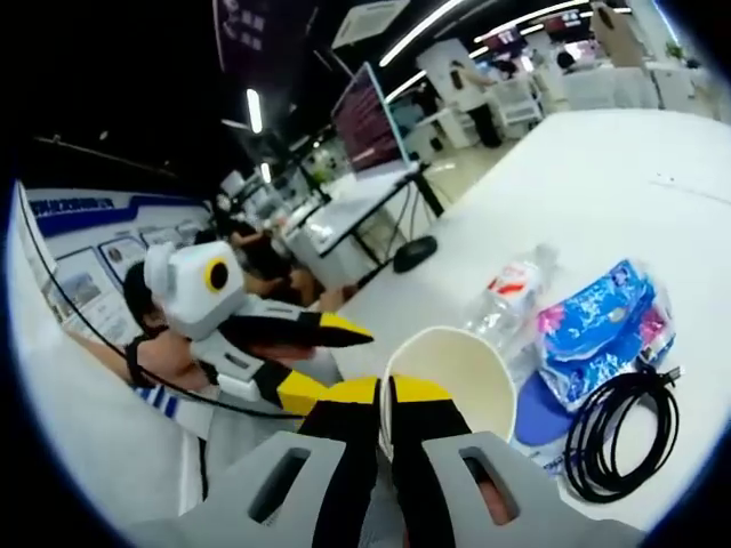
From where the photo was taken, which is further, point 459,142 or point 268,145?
point 459,142

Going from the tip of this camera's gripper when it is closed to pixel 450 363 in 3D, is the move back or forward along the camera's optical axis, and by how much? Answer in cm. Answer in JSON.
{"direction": "back", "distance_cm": 1.8}

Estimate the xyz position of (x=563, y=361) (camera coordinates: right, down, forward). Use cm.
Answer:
(14.9, 7.6, 14.1)

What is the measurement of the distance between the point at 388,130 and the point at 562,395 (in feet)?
1.616

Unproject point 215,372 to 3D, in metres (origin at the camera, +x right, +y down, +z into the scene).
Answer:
(-0.120, 0.078, 0.136)

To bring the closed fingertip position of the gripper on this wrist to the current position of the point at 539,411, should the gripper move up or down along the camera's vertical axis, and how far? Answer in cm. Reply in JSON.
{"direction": "down", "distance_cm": 6.8}

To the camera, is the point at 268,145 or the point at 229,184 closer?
the point at 268,145

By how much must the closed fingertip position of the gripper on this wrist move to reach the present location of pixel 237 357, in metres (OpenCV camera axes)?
(-0.112, 0.010, 0.015)

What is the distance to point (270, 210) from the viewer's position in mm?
4106

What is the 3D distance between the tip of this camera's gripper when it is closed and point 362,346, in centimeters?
25.5

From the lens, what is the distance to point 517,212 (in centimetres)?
38.5

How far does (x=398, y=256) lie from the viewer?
476 mm

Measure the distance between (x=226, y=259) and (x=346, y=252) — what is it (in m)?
1.610

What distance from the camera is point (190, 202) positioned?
3.606 metres

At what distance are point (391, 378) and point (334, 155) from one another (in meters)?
4.757

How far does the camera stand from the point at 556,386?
136 millimetres

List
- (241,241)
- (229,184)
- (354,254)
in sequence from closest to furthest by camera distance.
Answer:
1. (354,254)
2. (241,241)
3. (229,184)

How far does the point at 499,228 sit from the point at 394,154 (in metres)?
0.253

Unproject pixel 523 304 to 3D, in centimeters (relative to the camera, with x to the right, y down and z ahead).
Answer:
(14.7, 3.8, 21.1)

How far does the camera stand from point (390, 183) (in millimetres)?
450

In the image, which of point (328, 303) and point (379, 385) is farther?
point (328, 303)

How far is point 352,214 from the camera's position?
469 mm

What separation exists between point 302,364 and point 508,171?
0.629 meters

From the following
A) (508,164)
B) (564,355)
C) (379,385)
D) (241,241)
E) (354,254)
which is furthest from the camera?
(241,241)

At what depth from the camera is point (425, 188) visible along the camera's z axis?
2.082 feet

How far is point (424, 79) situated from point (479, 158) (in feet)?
6.730

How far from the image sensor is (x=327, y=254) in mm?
420
